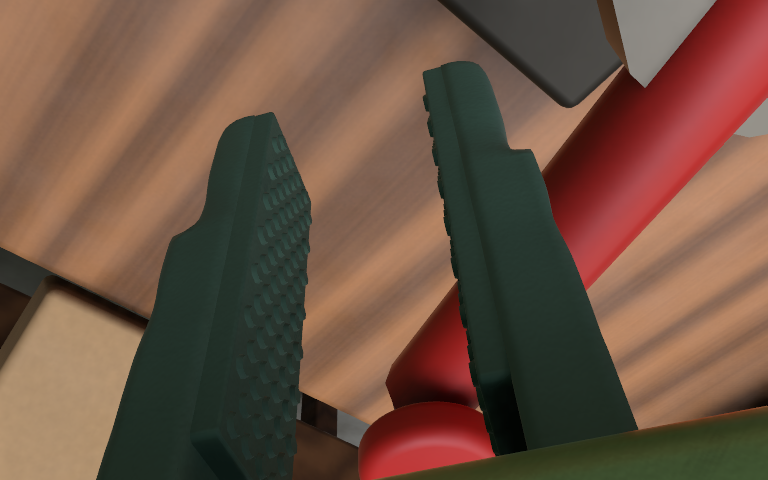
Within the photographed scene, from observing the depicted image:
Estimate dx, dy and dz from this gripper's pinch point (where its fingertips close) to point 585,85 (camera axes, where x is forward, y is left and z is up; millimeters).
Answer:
(133, -84, 33)

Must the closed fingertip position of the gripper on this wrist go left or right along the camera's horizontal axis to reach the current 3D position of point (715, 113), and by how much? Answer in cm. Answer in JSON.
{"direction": "right", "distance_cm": 6.3}

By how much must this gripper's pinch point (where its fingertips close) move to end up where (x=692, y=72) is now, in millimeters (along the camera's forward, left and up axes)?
(-21, -58, 2)

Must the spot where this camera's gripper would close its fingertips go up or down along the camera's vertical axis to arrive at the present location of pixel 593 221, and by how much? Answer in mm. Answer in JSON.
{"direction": "down", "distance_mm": 24}

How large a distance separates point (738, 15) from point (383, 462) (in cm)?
11.6

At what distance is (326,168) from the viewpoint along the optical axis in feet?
1.13

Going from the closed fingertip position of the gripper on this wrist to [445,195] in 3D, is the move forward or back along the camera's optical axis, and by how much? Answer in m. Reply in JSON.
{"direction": "back", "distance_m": 0.049}

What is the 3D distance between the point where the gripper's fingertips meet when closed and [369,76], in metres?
0.18

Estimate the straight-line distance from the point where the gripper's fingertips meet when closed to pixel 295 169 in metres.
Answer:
0.02

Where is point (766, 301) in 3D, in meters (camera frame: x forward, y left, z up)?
(0.412, -0.224, -0.036)

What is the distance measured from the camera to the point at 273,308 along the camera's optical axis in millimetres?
101

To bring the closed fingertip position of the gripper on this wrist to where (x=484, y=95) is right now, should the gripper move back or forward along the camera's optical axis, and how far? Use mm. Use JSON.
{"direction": "back", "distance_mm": 32}

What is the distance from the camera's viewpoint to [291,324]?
0.11 m

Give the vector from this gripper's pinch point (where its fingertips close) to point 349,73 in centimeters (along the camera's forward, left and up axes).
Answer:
(16.9, 1.1, 4.6)

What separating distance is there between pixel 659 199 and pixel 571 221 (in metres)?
0.02

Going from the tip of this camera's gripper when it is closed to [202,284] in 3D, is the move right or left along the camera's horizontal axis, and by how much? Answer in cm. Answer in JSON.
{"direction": "left", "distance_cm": 1.9}

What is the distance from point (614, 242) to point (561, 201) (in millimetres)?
14

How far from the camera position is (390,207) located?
14.17 inches

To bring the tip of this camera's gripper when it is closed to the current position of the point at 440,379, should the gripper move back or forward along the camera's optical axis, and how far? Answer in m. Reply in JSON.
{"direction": "forward", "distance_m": 0.026}

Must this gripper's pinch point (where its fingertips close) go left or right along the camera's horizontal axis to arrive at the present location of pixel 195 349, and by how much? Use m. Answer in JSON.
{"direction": "left", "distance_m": 0.018}
